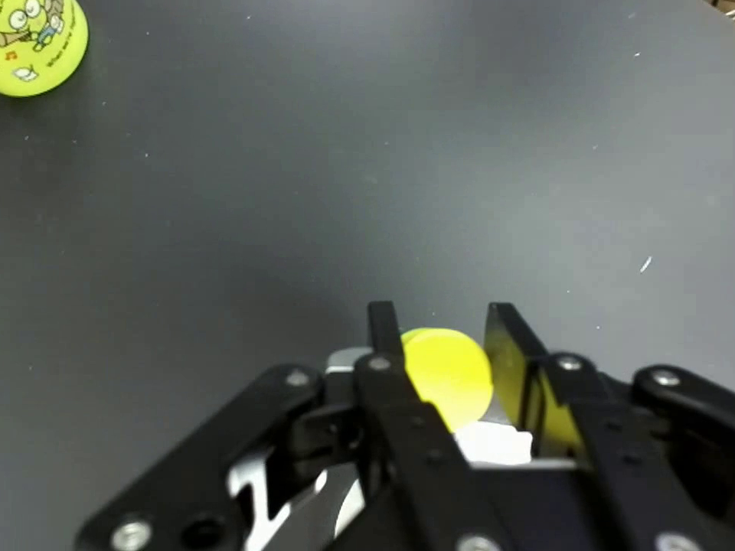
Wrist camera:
What's the camera depth reading for the spot at pixel (507, 61)? [cm] Round it. Say it as you would aloud.
thirty-six centimetres
depth of the spot at pixel (651, 34)
[cm] Round it. Say it as you would aloud.
thirty-six centimetres
Between the spot at pixel (391, 321) and the spot at pixel (119, 352), which is at greater depth?
the spot at pixel (119, 352)
how far is the spot at pixel (507, 61) from the spot at pixel (74, 141) in real life
[cm] Round it. Say it as you would aloud.
twenty-nine centimetres
For this image, is the spot at pixel (74, 141) less than 20 centimetres away from the camera? Yes or no?
no
